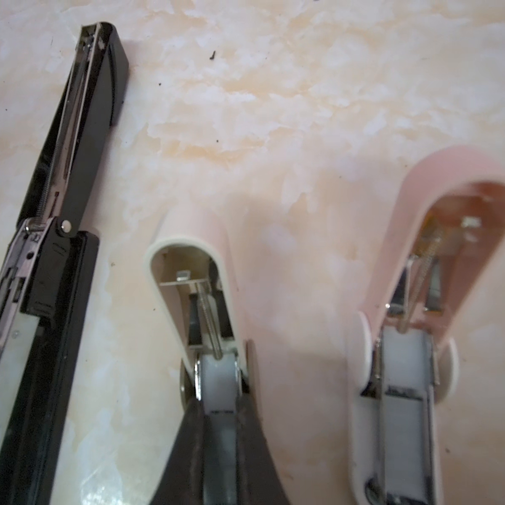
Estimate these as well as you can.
From the wrist camera view, how far is the pink stapler near [459, 204] from the fingertips?
Options: 0.09 m | 0.13 m
0.09 m
